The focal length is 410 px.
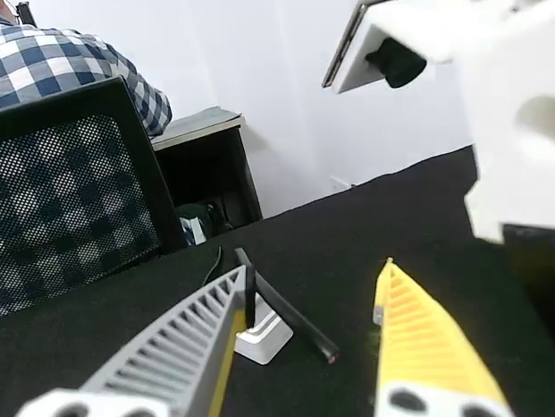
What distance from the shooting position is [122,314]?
319mm

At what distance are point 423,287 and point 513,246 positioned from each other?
0.648 ft

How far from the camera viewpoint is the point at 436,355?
0.090 m

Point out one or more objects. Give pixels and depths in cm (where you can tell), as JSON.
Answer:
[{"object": "white wall", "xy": [287, 76], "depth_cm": 155.4}, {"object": "black mesh chair", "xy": [73, 192]}, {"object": "dark cabinet", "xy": [206, 164], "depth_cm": 152.1}]

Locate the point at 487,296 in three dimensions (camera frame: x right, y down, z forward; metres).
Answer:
(0.125, 0.052, 0.247)

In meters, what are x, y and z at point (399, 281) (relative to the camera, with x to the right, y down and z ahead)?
(0.036, 0.021, 0.120)

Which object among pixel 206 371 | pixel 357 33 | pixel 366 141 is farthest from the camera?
pixel 366 141

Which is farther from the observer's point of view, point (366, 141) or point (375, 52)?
point (366, 141)

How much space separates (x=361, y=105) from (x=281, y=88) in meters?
0.417

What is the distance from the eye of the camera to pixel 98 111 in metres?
0.485

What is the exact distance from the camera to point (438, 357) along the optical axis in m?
0.090

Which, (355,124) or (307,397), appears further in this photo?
(355,124)

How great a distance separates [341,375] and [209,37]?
1.512 metres

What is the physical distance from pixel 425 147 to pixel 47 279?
0.912 m

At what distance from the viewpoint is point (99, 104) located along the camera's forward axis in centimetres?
48.1

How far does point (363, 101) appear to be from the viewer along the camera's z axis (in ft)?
4.106

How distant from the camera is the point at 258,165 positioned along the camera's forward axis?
1.697m

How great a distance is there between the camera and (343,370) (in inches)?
8.61
